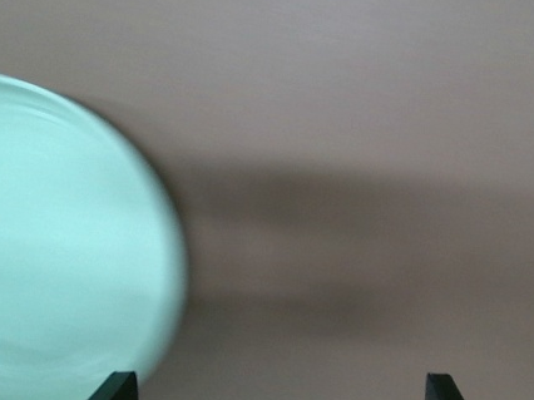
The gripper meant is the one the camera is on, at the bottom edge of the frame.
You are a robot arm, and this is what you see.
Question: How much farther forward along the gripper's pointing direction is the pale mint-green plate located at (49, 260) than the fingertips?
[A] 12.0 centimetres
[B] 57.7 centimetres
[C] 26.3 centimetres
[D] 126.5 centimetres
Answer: A

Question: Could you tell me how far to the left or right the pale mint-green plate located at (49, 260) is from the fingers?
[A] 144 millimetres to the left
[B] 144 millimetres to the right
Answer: A

